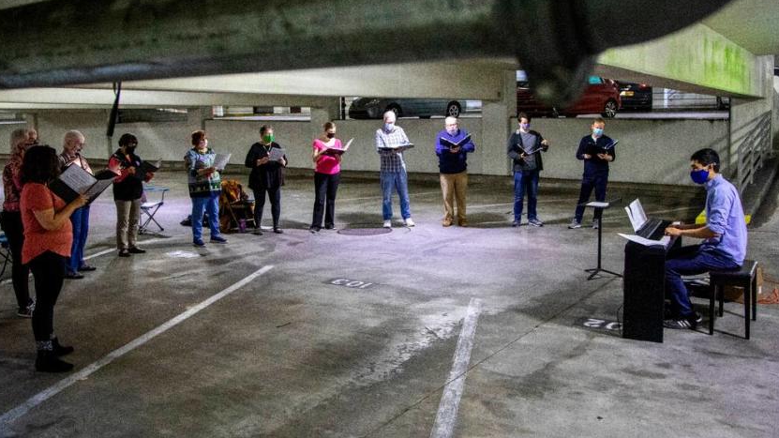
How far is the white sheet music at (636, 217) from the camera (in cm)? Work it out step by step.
Opposite edges: (631, 201), (642, 228)
Real span ≈ 28.5 cm
Span in the image = √((642 - 631)² + (228 - 201)²) = 29 px
Focal length ≈ 660 px
Distance = focal length × real span / span in the image = 660 × 28.5 / 29 = 648.6 cm
